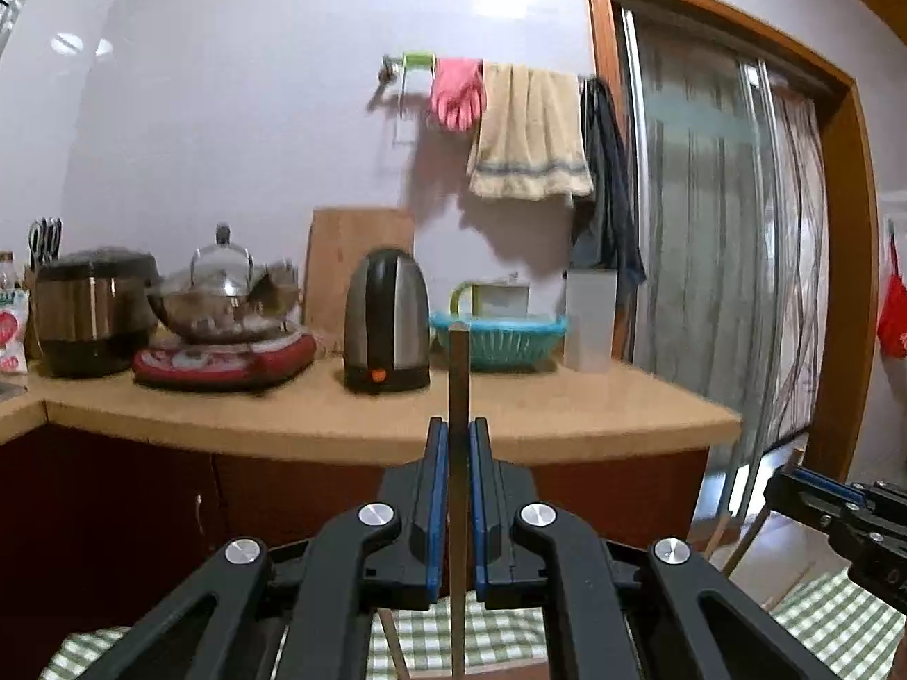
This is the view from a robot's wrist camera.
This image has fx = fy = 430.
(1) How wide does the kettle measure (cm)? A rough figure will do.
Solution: 13 centimetres.
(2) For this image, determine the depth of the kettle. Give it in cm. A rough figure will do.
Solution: 63 centimetres.
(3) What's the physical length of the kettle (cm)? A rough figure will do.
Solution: 22 centimetres.
